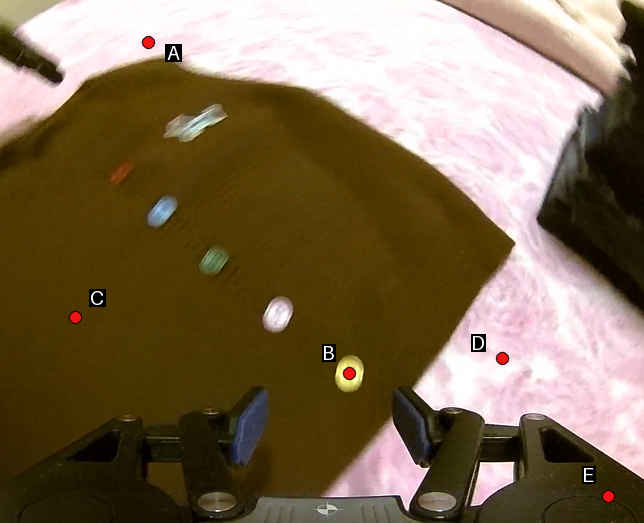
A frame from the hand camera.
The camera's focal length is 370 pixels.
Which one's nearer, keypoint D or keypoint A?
Keypoint D.

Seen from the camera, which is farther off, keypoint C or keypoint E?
Keypoint C.

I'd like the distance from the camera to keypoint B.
237 mm.

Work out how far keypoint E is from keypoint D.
243 mm.

